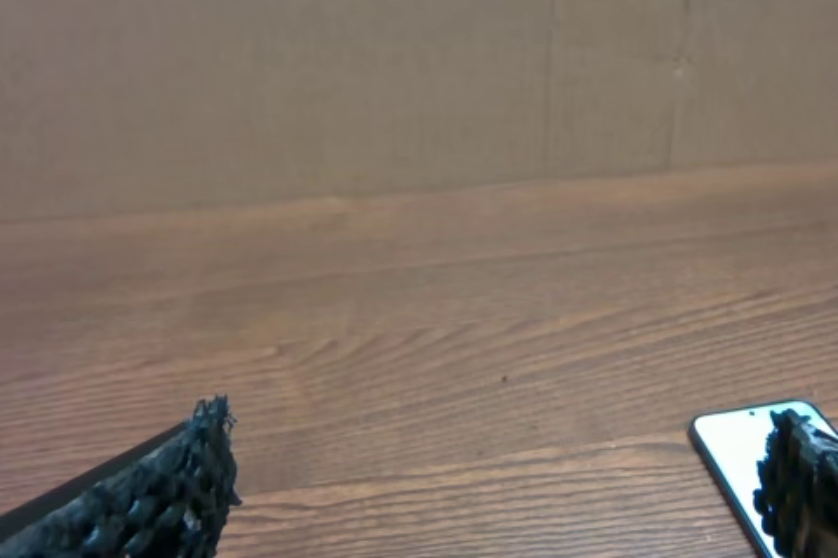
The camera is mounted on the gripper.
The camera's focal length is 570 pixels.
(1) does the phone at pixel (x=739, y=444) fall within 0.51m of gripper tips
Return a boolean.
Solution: true
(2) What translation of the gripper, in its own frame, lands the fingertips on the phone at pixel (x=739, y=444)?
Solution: 0.126m to the right; 0.156m down; 0.154m forward
